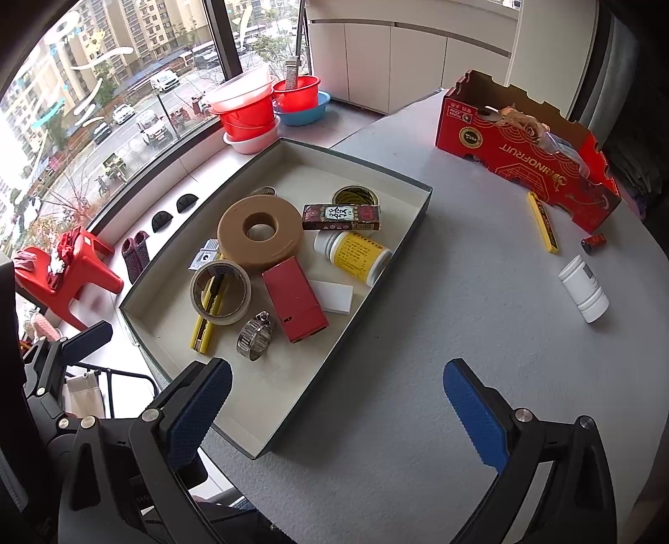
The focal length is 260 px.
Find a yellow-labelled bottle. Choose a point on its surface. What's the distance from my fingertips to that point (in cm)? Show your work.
Where the fingertips would meet: pixel (339, 357), depth ≈ 12.9 cm
Yellow-labelled bottle: pixel (351, 252), depth ≈ 20.1 cm
Ahead = object depth - fingertip depth = 20.1 - 12.9 = 7.2 cm
Right of the fingertips ≈ 1.0 cm
Down from the fingertips ≈ -6.3 cm
Total distance = sqrt(ahead^2 + right^2 + down^2) = sqrt(7.2^2 + 1.0^2 + (-6.3)^2) = 9.6 cm
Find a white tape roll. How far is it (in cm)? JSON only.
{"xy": [221, 267], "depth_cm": 19.8}
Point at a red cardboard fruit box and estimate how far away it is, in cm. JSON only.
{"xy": [505, 150], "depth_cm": 25.1}
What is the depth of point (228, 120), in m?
0.999
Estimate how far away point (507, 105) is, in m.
0.329
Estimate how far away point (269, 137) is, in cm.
115.8
